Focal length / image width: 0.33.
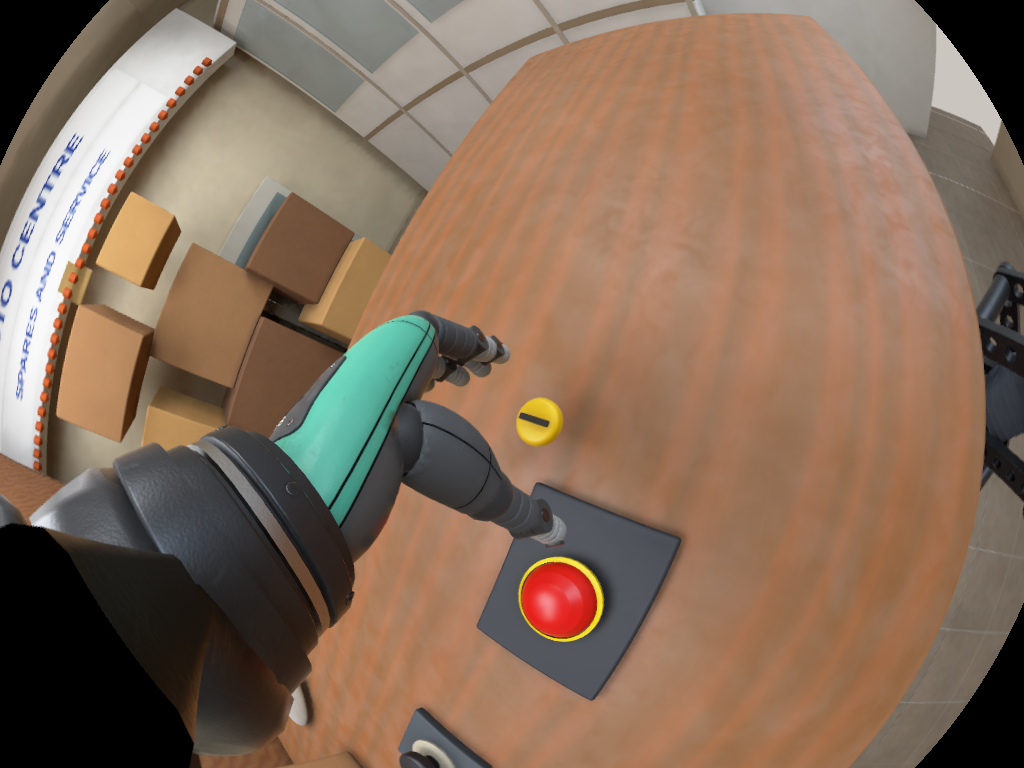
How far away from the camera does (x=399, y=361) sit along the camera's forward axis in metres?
0.104

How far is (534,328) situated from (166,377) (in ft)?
7.965

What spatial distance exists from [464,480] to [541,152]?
511mm

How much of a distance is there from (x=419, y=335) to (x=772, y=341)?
0.789 ft

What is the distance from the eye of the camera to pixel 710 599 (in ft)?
0.546

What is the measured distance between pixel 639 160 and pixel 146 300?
2528 millimetres

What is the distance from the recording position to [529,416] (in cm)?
24.1

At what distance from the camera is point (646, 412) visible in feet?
0.786

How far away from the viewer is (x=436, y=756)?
193mm

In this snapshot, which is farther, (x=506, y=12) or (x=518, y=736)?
(x=506, y=12)

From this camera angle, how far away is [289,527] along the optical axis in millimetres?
51

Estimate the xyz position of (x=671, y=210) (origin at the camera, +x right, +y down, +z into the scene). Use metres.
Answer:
(0.159, -0.173, 0.277)

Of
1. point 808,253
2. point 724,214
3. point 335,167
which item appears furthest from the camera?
point 335,167

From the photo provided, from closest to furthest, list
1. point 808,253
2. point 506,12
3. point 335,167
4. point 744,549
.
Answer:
point 744,549
point 808,253
point 506,12
point 335,167

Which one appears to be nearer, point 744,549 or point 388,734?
point 744,549

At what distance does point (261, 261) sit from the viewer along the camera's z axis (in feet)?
4.041

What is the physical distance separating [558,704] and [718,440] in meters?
0.251

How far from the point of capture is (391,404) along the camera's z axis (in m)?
0.092

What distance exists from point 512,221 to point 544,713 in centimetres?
54.2

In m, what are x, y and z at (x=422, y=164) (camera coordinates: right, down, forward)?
(-0.659, -1.616, 2.045)

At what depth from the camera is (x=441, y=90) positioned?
131.8cm

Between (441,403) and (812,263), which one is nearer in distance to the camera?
(812,263)

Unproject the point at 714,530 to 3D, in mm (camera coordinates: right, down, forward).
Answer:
(137, 99, 184)
